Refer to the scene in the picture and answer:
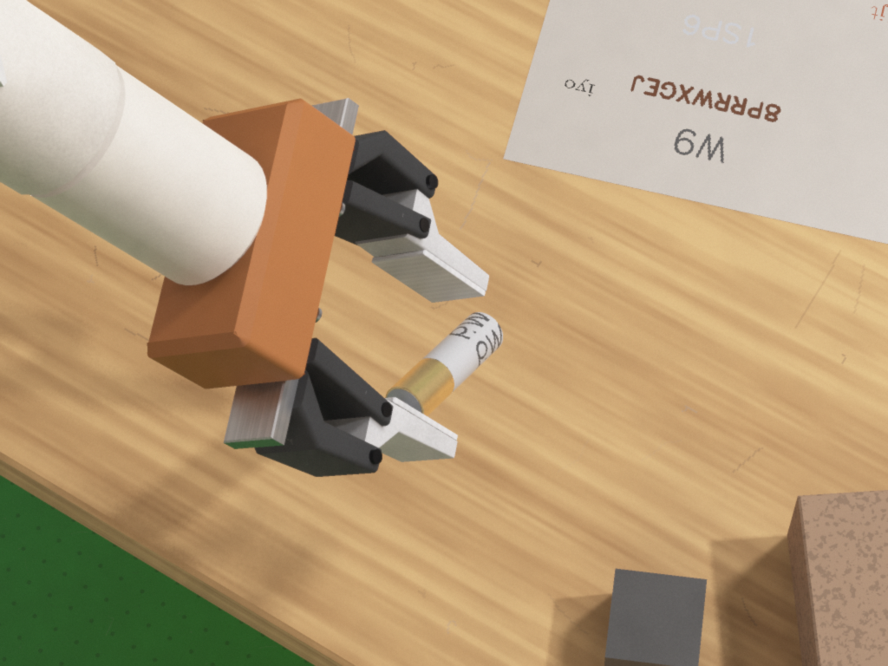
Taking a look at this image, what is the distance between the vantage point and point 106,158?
0.626 meters

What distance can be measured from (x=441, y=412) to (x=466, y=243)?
0.224 ft

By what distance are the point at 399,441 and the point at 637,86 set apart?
0.778 feet

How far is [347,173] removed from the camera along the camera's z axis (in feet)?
2.287

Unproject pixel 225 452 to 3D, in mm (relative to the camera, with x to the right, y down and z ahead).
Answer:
(-79, 43, 856)

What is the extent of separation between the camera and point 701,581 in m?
0.800

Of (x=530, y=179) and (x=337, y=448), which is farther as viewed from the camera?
(x=530, y=179)

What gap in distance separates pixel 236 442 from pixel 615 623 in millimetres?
173

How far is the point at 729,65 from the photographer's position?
2.990ft

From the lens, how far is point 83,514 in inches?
33.86

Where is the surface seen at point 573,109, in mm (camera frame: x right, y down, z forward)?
(49, -85, 907)

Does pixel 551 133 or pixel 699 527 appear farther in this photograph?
pixel 551 133

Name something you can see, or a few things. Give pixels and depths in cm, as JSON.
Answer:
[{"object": "battery", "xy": [448, 363], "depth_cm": 74.9}]

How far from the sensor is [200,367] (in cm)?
68.1

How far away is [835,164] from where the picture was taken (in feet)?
2.928

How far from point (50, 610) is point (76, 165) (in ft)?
3.652

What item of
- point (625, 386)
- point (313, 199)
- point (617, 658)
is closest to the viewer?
point (313, 199)

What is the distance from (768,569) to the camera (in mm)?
830
